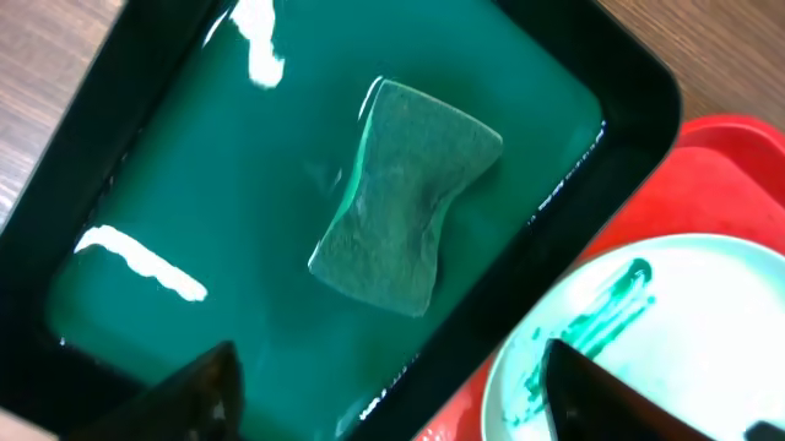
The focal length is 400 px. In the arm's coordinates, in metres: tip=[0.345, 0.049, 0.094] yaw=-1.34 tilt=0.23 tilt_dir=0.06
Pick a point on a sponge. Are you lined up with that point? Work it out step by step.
Sponge: at (405, 195)
Where the gripper would land: (385, 261)
Gap right in the picture ≈ 0.009 m
Gap up in the picture ≈ 0.028 m
Picture right, in the arm's axes = (cos(yaw), sin(yaw)) = (cos(-1.34), sin(-1.34)) = (0.229, -0.973)
Picture up, in the arm's axes = (-sin(yaw), cos(yaw)) = (0.973, 0.229)
Move = gap right * picture right + gap up * picture up = 0.009 * (0.229, -0.973) + 0.028 * (0.973, 0.229) = (0.029, -0.002) m
Target = tip + move = (0.345, 0.049) + (0.029, -0.002) = (0.374, 0.047) m
Length of the move = sqrt(0.029^2 + (-0.002)^2) = 0.029 m
Lined up (within 0.02 m)? 0.029 >= 0.02, so no
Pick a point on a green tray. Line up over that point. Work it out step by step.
Green tray: at (184, 159)
Where the gripper would land: (385, 261)
Gap right in the picture ≈ -0.092 m
Gap up in the picture ≈ 0.040 m
Picture right, in the arm's axes = (cos(yaw), sin(yaw)) = (cos(-1.34), sin(-1.34)) = (0.229, -0.973)
Picture up, in the arm's axes = (-sin(yaw), cos(yaw)) = (0.973, 0.229)
Move = gap right * picture right + gap up * picture up = -0.092 * (0.229, -0.973) + 0.040 * (0.973, 0.229) = (0.018, 0.099) m
Target = tip + move = (0.345, 0.049) + (0.018, 0.099) = (0.363, 0.148) m
Length of the move = sqrt(0.018^2 + 0.099^2) = 0.101 m
Lined up to begin with (within 0.02 m)? 0.101 >= 0.02, so no
